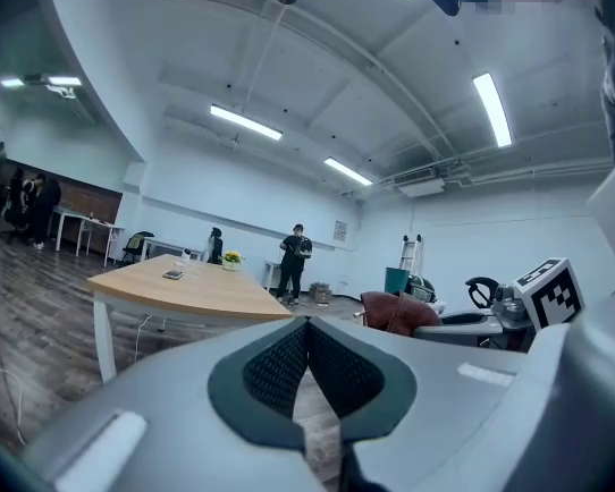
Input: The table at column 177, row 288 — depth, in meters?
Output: Estimated at 0.61m.
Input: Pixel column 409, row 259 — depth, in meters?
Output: Estimated at 3.47m.
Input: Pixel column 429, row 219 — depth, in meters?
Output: Estimated at 3.27m.
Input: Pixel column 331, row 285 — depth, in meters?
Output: Estimated at 4.84m.
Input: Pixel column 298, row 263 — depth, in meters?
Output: Estimated at 3.42m.
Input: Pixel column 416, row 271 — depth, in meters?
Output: Estimated at 3.35m.
